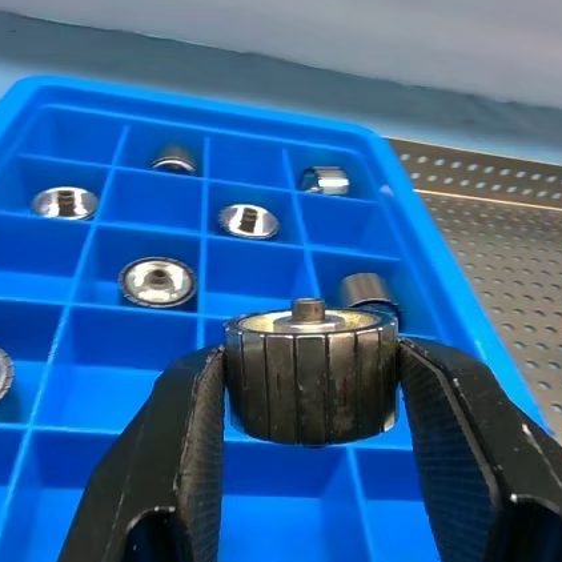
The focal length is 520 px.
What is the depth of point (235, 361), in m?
0.103
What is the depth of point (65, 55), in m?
0.480
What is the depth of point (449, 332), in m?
0.209
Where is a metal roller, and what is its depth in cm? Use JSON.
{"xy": [302, 374], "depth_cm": 9.6}
